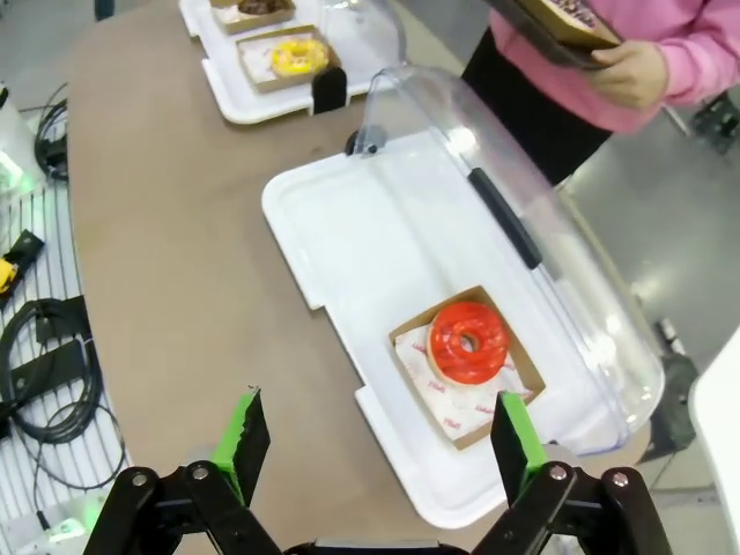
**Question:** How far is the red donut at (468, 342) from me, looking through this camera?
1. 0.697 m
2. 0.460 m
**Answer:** 2

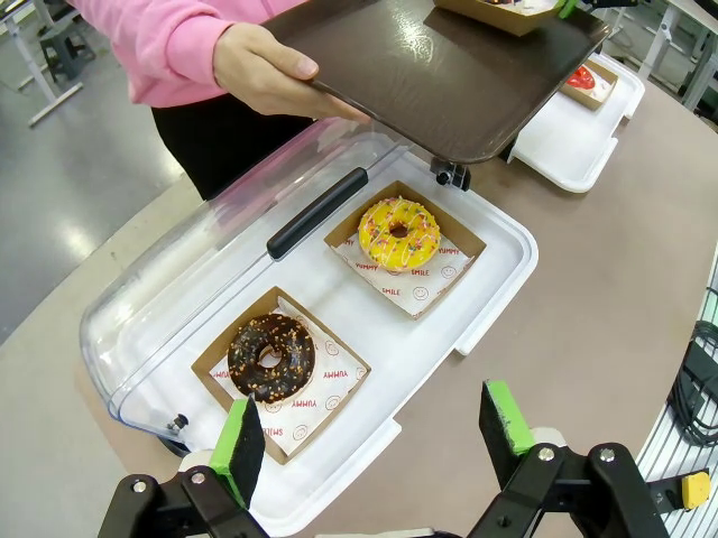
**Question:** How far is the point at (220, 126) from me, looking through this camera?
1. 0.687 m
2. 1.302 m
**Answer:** 1

